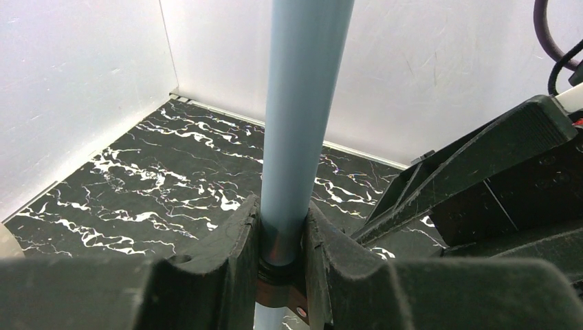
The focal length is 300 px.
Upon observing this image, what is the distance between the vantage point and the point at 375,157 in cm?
64.5

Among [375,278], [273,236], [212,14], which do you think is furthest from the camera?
[212,14]

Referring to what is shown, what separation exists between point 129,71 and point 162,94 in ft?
0.37

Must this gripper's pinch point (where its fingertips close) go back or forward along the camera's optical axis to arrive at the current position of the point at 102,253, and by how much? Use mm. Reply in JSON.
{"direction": "forward", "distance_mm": 278}

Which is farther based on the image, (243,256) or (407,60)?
(407,60)

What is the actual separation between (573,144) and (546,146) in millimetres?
19

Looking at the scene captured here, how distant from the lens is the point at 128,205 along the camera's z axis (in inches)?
19.37

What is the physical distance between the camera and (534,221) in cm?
15.2

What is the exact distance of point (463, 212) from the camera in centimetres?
18.1

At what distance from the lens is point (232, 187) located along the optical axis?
545 mm

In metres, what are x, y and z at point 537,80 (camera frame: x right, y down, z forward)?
(0.419, -0.145, 0.489)

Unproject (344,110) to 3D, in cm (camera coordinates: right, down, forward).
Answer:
(12.6, -12.6, 64.7)

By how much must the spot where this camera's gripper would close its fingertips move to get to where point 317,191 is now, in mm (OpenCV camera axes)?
(61, 26, 409)

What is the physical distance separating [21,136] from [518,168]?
61.8cm

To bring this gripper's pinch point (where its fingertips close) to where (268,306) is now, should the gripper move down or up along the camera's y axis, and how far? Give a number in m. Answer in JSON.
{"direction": "down", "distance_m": 0.044}

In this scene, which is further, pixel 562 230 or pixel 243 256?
pixel 562 230

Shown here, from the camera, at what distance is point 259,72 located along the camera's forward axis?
661 millimetres

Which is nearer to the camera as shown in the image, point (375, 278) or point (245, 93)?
point (375, 278)

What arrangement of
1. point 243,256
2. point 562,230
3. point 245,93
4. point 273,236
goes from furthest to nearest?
1. point 245,93
2. point 562,230
3. point 273,236
4. point 243,256

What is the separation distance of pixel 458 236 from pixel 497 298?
0.608 feet

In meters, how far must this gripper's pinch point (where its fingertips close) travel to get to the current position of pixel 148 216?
0.40

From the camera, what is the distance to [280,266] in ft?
0.40

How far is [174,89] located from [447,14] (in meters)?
0.62

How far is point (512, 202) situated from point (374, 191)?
420mm

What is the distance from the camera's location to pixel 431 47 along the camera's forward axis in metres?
0.51

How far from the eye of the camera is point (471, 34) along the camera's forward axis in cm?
47.9

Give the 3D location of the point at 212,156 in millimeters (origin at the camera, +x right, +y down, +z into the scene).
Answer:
(-147, -23, 598)
